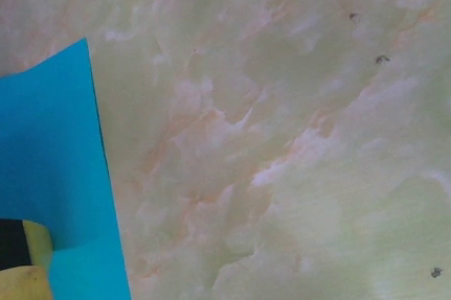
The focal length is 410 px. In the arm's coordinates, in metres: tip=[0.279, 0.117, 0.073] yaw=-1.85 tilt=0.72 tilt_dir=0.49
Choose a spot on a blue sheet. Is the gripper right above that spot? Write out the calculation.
Blue sheet: pixel (22, 156)
Going straight down, the gripper lands at: (343, 231)
Gap right in the image ≈ -0.195 m
Gap up in the image ≈ 0.028 m
Image right, in the arm's axes = (cos(yaw), sin(yaw)) = (cos(-1.85), sin(-1.85)) = (-0.276, -0.961)
Image up, in the arm's axes = (-sin(yaw), cos(yaw)) = (0.961, -0.276)
Move = gap right · image right + gap up · image up = -0.195 · (-0.276, -0.961) + 0.028 · (0.961, -0.276) = (0.081, 0.180) m
Target = tip + move = (0.279, 0.117) + (0.081, 0.180) = (0.360, 0.297) m
Length of the move = √(0.081² + 0.180²) = 0.197 m
Lined up (within 0.02 m)? 0.197 ≥ 0.02, so no
